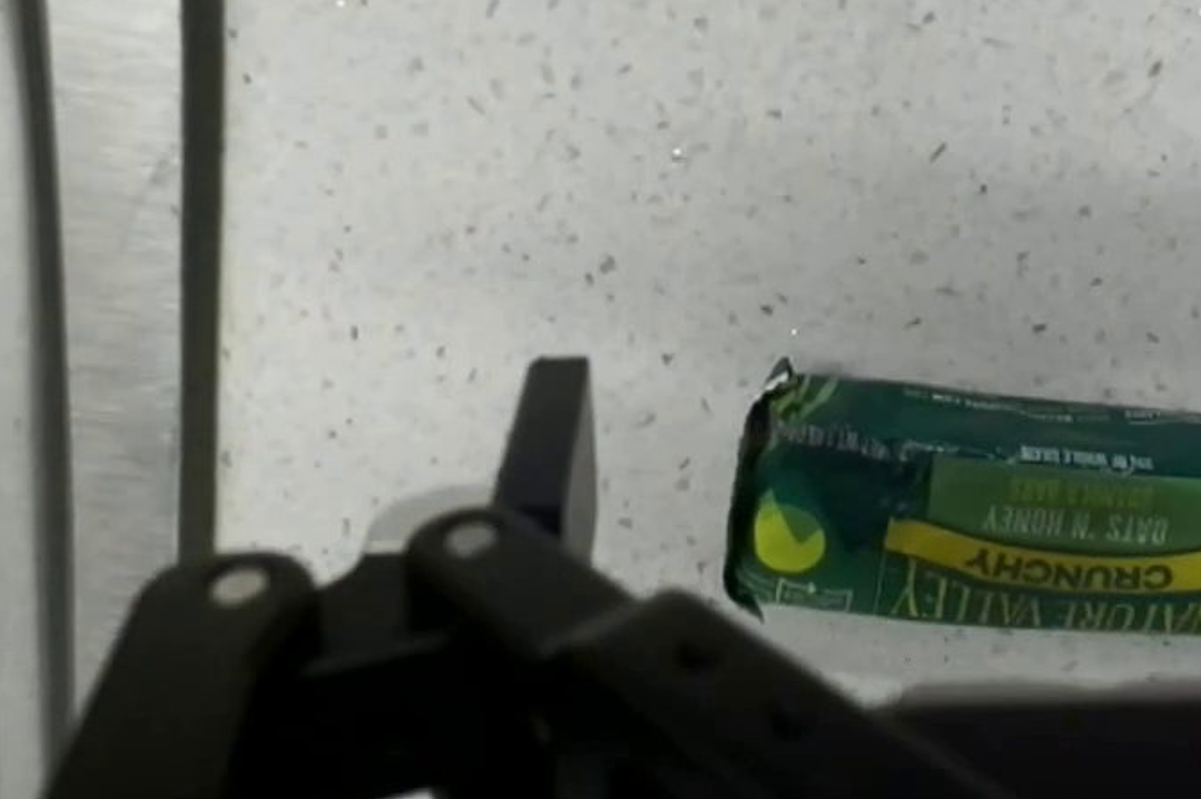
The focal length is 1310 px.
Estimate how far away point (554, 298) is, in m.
0.249
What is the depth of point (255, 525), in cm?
26.7
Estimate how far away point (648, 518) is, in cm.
26.2
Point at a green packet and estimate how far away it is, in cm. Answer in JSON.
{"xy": [945, 506], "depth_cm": 23.0}
